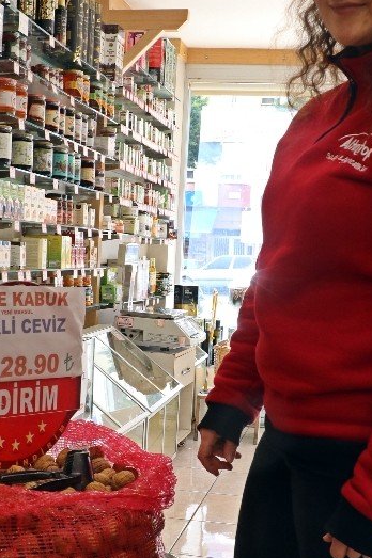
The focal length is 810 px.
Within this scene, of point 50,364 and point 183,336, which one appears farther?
point 183,336

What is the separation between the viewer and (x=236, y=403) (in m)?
1.65

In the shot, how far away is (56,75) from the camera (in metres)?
4.59

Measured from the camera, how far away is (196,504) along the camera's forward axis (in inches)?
164

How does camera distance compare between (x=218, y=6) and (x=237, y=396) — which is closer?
(x=237, y=396)

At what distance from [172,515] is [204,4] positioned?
4.31 metres

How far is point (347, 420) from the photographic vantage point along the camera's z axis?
4.20 feet

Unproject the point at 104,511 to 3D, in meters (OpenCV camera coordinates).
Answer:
(-0.13, 0.37, 1.26)

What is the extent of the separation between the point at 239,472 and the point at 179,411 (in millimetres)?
666

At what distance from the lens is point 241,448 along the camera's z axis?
5.70 meters

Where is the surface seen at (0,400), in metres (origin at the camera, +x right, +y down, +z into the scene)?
(-0.32, 0.21, 1.38)

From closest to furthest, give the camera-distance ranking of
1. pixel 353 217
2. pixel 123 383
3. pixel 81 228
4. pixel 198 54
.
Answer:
pixel 353 217, pixel 123 383, pixel 81 228, pixel 198 54

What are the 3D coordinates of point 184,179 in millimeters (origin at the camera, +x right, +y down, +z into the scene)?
(-18, -1024, 8589)

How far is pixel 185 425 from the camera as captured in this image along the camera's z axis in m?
5.61

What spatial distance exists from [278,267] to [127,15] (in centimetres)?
510

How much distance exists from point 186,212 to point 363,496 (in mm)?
7545

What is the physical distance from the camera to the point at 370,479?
1.16 metres

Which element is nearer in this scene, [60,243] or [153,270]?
[60,243]

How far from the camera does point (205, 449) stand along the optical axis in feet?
5.46

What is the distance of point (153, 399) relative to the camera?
4404 mm

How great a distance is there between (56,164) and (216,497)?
2081 millimetres

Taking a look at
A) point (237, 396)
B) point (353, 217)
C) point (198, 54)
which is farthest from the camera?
point (198, 54)

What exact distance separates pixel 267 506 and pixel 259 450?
4.4 inches
